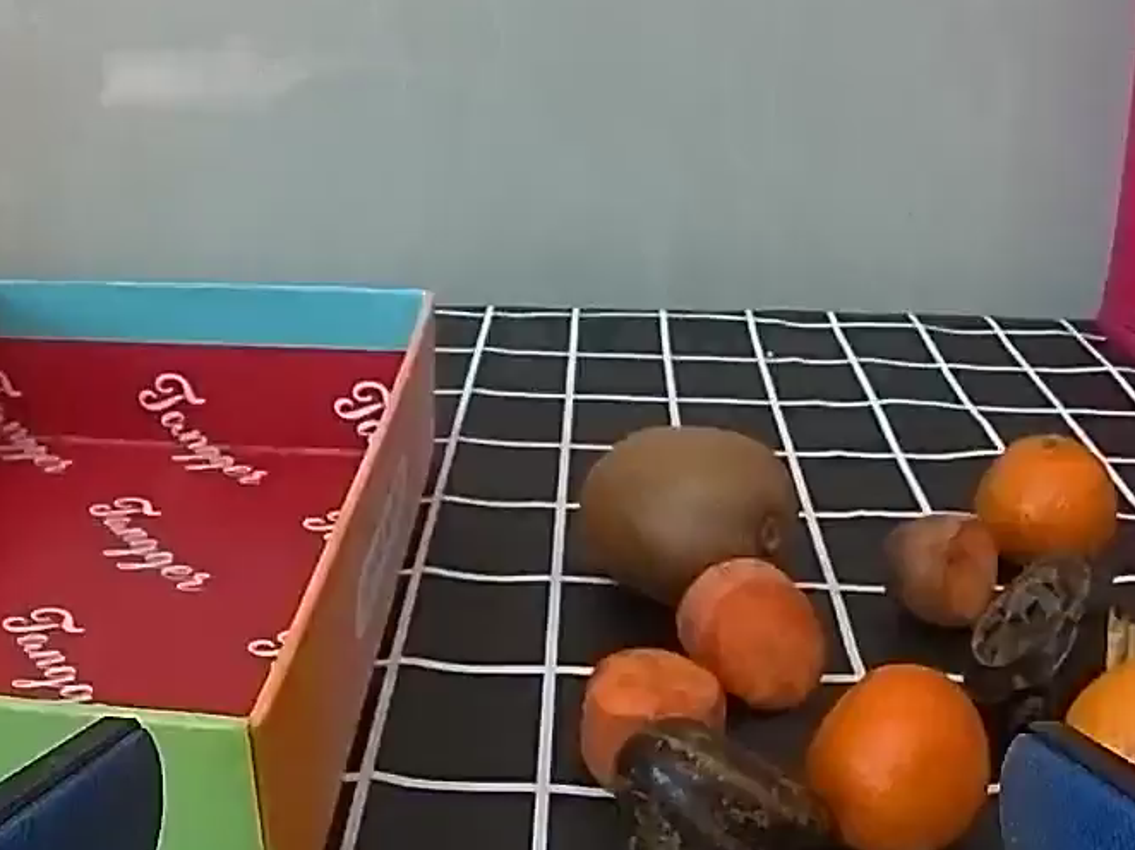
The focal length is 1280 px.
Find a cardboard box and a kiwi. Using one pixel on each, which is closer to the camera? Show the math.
Cardboard box: at (48, 511), depth ≈ 37.2 cm
Kiwi: at (676, 504), depth ≈ 32.3 cm
Comparison: 32.3 < 37.2
Answer: kiwi
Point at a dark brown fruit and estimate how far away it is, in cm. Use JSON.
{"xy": [715, 813], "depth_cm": 22.2}
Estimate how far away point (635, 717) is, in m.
0.26
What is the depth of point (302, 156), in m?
0.60
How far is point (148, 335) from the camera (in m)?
0.41
